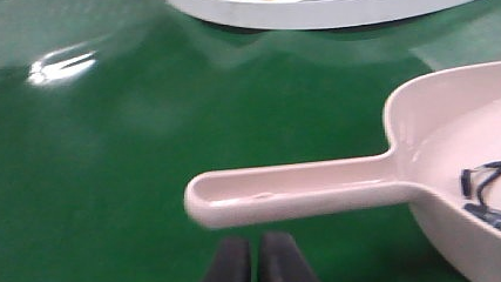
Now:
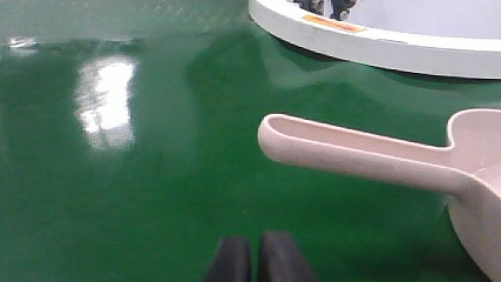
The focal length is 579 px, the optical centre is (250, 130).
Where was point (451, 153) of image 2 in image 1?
[393, 155]
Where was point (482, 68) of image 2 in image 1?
[411, 6]
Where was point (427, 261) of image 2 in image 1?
[395, 266]
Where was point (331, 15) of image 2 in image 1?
out of view
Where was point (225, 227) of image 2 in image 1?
[185, 281]
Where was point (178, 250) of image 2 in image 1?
out of view
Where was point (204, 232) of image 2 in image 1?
out of view
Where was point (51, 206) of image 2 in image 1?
out of view
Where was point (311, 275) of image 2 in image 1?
on the gripper
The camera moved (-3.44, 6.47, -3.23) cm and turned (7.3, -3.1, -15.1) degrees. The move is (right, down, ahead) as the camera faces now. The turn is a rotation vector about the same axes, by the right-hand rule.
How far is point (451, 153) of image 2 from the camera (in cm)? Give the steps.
In image 1: (393, 155)
Lens distortion: small
With the camera's turn undone = (393, 155) rotated by (-7.3, 3.1, 15.1) degrees = (408, 272)
Disparity in y = 272 - 153 = 119 px
Pixels from centre = 272 - 130 = 142 px
Depth = (focal length * move down - pixels from centre * move ahead) / disparity = (579 * 6.47 - 142 * (-3.23)) / 119 = (3746.13 - (-458.66)) / 119 = 4204.79 / 119 = 35.3 cm
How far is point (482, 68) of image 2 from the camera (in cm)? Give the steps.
In image 1: (411, 6)
Lens distortion: small
With the camera's turn undone = (411, 6) rotated by (-7.3, 3.1, 15.1) degrees = (460, 129)
Disparity in y = 129 - 68 = 61 px
Pixels from centre = 129 - 130 = -1 px
Depth = (focal length * move down - pixels from centre * move ahead) / disparity = (579 * 6.47 - (-1) * (-3.23)) / 61 = (3746.13 - 3.23) / 61 = 3742.9 / 61 = 61.4 cm
